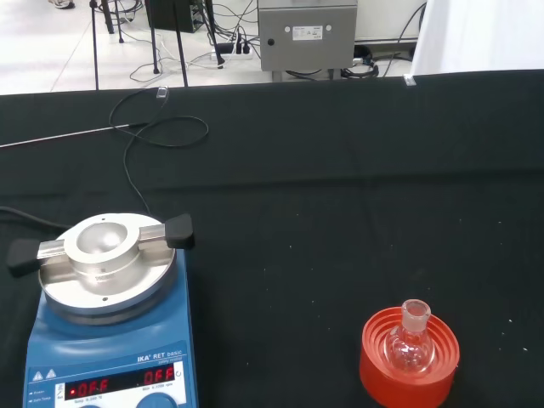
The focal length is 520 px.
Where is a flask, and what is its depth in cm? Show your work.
Location: (410, 344)
Edge pixels: (409, 299), (409, 374)
Size in pixels = 374 - 299 = 75 px
True size ≈ 7.3 cm
Distance from the camera = focal length * true size / size in pixels = 520 * 7.3 / 75 = 50.6 cm
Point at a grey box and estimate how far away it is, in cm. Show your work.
Location: (308, 34)
Edge pixels: (259, 35), (354, 35)
Size in pixels = 354 - 259 = 95 px
True size ≈ 42.1 cm
Distance from the camera = focal length * true size / size in pixels = 520 * 42.1 / 95 = 230.4 cm
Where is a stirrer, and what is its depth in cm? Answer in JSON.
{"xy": [107, 341], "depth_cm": 51.3}
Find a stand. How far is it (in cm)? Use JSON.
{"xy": [394, 390], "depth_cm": 49.8}
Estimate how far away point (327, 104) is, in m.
0.978
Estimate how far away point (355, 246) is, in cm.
69.2
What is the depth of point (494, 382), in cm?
53.8
